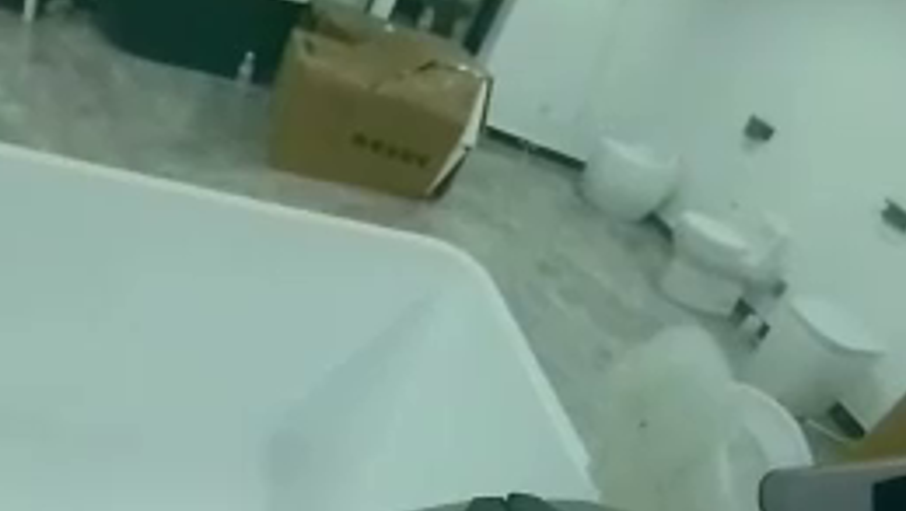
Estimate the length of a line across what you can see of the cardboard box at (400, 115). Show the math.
Actual size ≈ 83.5 cm
Edge pixels: (281, 76), (473, 140)
Size in pixels = √((473 - 281)² + (140 - 76)²) = 202 px
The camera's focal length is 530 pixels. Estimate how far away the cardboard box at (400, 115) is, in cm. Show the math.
Depth = focal length · actual size / size in pixels = 530 · 83.5 / 202 = 219.1 cm
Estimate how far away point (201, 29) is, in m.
2.352
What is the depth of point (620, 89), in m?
4.069
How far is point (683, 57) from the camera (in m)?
4.049
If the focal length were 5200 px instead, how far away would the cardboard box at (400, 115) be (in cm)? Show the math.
Depth = focal length · actual size / size in pixels = 5200 · 83.5 / 202 = 2149.5 cm
